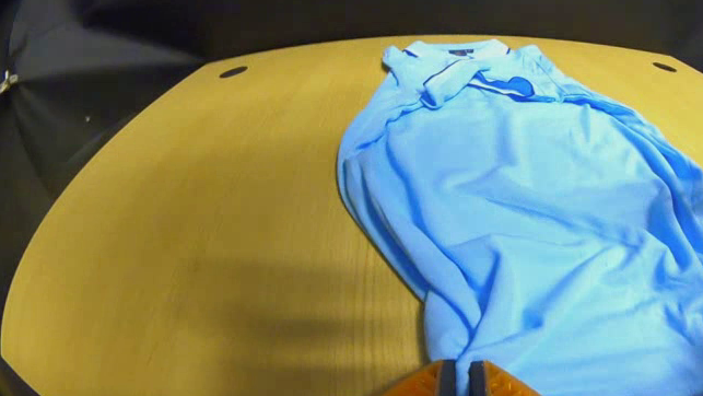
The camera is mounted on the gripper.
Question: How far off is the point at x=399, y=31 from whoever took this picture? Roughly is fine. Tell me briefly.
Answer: Measured from the camera, the point at x=399, y=31 is 61 cm away.

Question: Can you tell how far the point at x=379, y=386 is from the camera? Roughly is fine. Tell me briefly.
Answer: The point at x=379, y=386 appears at a camera distance of 13 cm.

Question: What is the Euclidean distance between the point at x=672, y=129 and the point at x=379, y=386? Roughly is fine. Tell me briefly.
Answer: Measured point to point, the point at x=672, y=129 and the point at x=379, y=386 are 41 cm apart.

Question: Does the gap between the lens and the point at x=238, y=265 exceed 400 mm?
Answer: no

